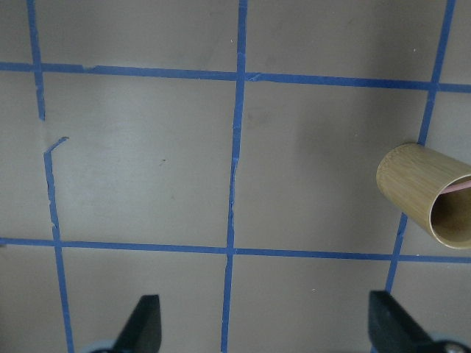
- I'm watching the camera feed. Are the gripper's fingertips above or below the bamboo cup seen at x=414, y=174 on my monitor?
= below
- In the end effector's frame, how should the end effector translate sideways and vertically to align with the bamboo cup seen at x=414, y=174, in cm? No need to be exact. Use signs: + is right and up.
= 18, 4
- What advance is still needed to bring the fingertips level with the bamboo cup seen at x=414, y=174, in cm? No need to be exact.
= 21
